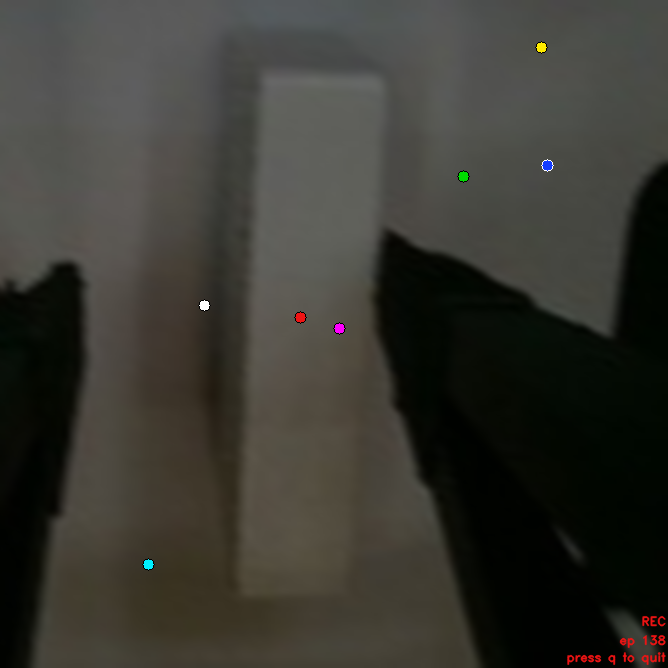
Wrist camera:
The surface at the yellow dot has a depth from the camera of 18.3cm.
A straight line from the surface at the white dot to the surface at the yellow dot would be 7.9cm long.
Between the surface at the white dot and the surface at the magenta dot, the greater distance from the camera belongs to the surface at the white dot.
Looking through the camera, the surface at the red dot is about 15.2cm away.
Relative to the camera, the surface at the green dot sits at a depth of 18.7cm.
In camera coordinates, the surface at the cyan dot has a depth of 19.8cm.
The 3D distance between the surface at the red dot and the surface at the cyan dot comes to 7.1cm.
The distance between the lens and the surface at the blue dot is 19.0cm.
